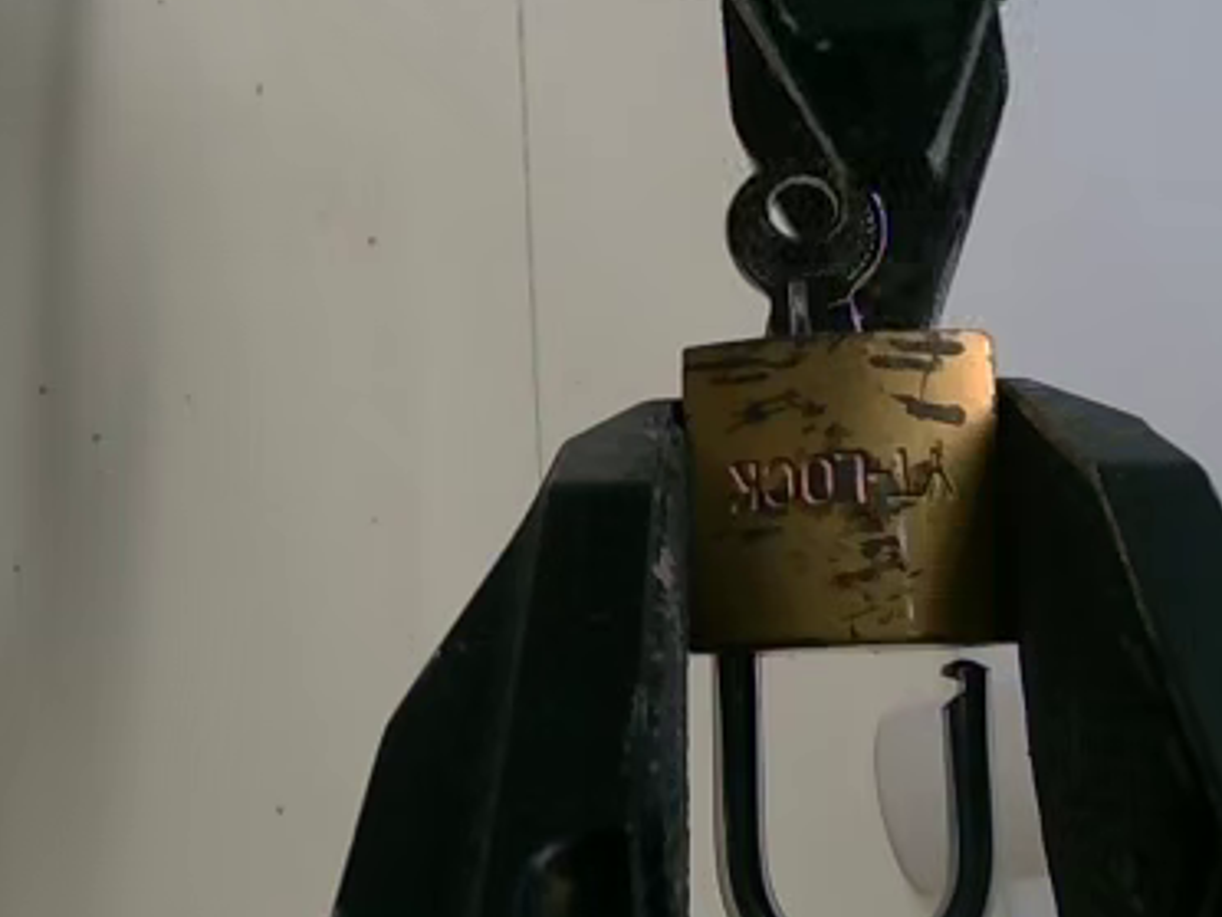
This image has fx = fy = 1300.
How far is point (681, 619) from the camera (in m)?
0.081
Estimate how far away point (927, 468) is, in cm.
9.3
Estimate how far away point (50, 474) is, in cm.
19.4
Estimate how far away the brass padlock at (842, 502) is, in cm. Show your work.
Physical size ~ 2.2 cm
Opposite edges: (837, 337), (848, 643)
Size in the image = sqrt((848 - 837)**2 + (643 - 337)**2) = 306 px
Depth = focal length * physical size / size in the image = 1300 * 2.2 / 306 = 9.3 cm
